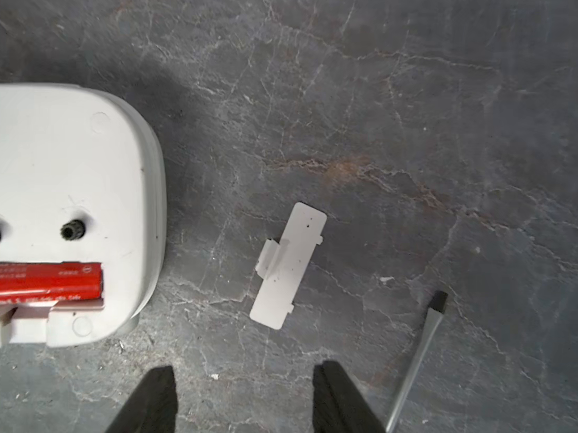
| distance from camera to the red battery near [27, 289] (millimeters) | 116 |
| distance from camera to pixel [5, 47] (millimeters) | 138 |
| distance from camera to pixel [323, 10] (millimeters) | 164 |
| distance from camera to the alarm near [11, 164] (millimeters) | 113 |
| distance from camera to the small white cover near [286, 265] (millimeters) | 173 |
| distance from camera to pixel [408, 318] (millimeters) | 191 |
